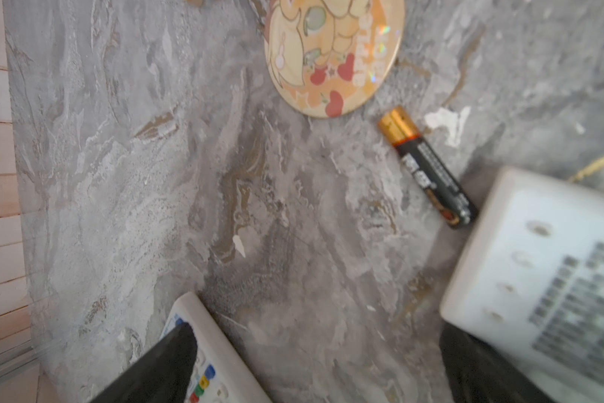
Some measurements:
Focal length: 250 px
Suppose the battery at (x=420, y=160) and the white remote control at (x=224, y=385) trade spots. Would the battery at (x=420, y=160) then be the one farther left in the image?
Yes
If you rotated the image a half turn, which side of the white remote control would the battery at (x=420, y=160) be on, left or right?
Left
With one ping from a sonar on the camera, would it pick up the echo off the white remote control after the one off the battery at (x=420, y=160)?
Yes
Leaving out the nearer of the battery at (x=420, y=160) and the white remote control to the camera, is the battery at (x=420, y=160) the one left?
No
